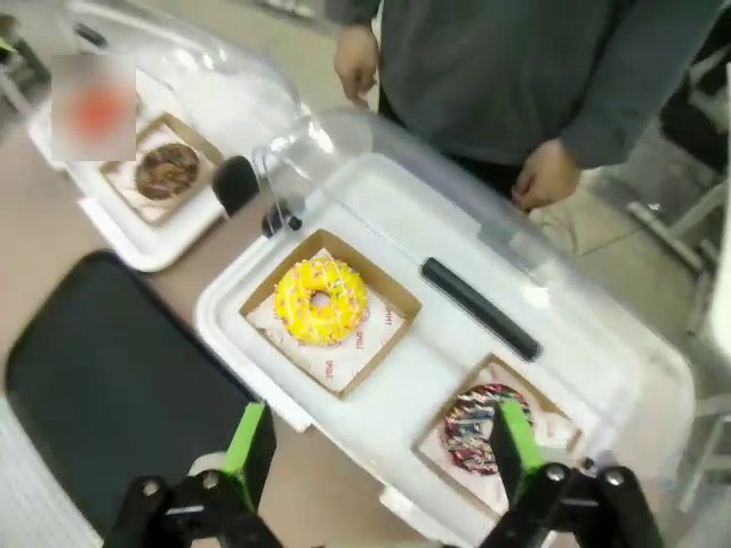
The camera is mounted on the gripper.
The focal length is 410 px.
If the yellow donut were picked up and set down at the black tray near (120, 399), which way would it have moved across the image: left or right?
left
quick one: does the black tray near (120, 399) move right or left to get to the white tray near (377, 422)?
right
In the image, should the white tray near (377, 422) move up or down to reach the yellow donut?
up
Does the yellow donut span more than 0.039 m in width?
yes
